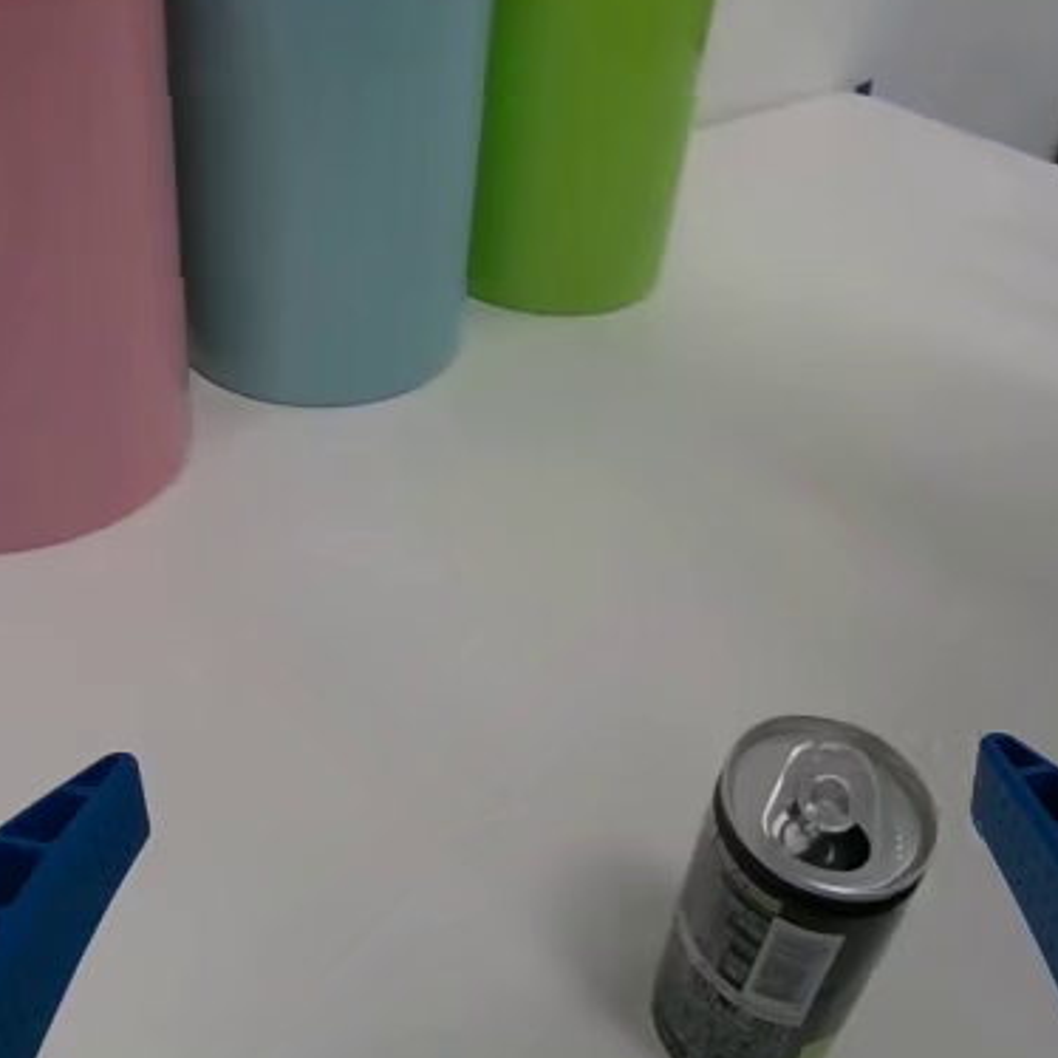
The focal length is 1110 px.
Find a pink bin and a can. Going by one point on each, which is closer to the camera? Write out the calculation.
Pink bin: pixel (38, 298), depth ≈ 39.5 cm
Can: pixel (801, 858), depth ≈ 25.9 cm
Compare the depths: 25.9 < 39.5
Closer: can
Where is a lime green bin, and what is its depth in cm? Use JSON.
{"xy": [603, 1], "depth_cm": 54.9}
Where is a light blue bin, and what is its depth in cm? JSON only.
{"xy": [326, 72], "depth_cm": 45.6}
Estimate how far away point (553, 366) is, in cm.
60.9
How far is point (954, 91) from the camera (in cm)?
124.4
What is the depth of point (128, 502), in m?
0.47
